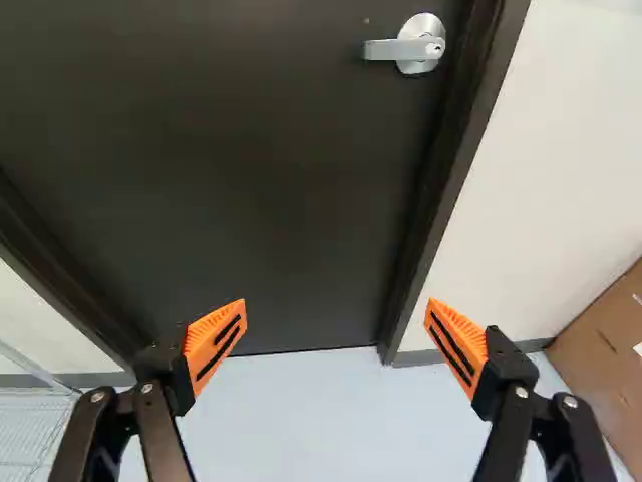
1. Judging by depth only, is the round plate at [420, 23] nearer to the viewer than point [411, 411]? (yes/no)
Yes.
2. Point [397, 342] and the round plate at [420, 23]: distance in cm?
84.5
3. Tell me how far it is between point [443, 74] and point [103, 148]. [cm]
66.4
4. Estimate the distance from the camera to point [443, 74]. [cm]
42.8
5. How far off is point [385, 247] from whoever took this picture in cm?
67.9
6. Need depth of point [330, 274] from the camera. [cm]
73.3
7. Find the distance between point [397, 342] and the camera. [cm]
85.3
